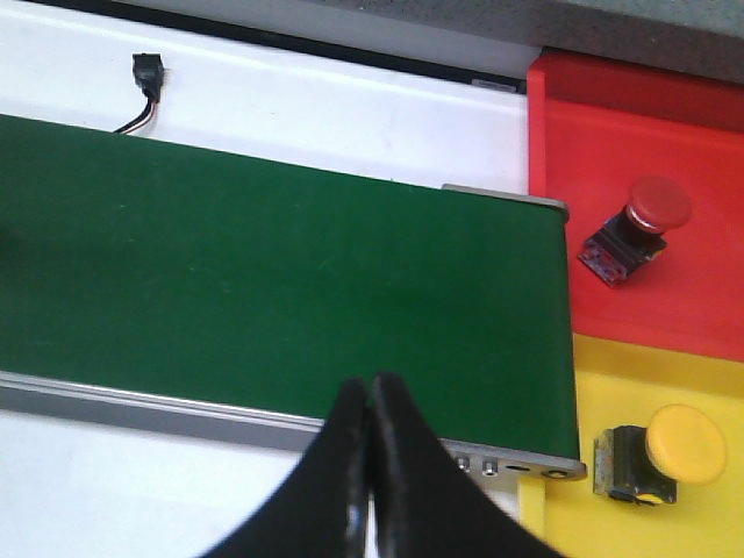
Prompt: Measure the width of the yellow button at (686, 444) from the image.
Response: approximately 3.7 cm

